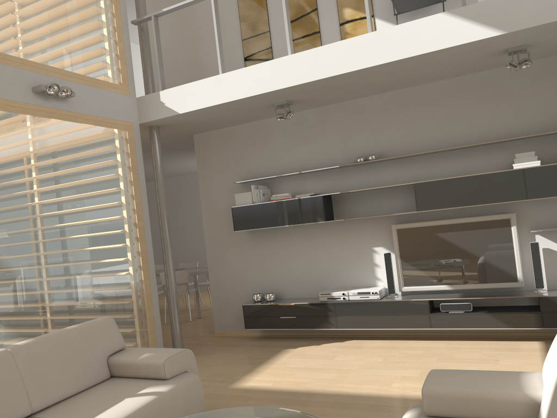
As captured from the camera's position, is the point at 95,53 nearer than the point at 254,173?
Yes

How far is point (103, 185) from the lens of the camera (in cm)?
490

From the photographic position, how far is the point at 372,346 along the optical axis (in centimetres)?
506

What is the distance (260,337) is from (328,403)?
2436mm

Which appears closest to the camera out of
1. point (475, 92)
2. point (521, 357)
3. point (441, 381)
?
point (441, 381)

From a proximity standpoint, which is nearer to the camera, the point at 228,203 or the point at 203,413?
the point at 203,413

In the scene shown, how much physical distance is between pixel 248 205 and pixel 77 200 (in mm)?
1977

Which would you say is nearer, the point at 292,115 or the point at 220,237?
the point at 292,115

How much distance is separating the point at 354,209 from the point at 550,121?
2.14 metres

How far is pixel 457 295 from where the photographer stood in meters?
4.92

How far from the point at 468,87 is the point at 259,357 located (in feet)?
11.7

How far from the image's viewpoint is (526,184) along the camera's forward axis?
450 centimetres

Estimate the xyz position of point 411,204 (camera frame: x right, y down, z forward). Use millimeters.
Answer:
(1450, -50, 5260)

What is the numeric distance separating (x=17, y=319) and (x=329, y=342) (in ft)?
10.4

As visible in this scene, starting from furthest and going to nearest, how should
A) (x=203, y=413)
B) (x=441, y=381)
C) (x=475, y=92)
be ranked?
(x=475, y=92), (x=203, y=413), (x=441, y=381)

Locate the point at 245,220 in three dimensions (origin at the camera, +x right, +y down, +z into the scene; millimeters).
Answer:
(-405, 135, 5836)

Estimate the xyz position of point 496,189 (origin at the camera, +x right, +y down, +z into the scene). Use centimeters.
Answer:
(208, -18, 461)

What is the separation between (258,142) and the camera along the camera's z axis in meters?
6.06

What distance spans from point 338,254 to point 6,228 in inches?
134

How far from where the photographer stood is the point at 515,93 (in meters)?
4.78

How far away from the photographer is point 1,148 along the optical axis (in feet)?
13.0

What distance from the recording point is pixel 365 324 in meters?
5.22

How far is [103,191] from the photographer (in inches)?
192
